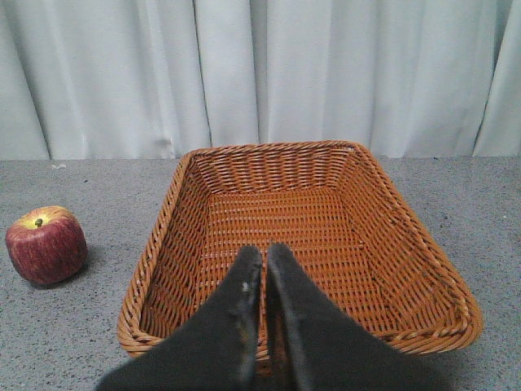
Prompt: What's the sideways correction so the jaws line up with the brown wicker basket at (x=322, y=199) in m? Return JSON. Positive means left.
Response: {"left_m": -0.084}

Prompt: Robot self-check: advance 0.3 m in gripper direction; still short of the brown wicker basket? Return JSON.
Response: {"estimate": true}

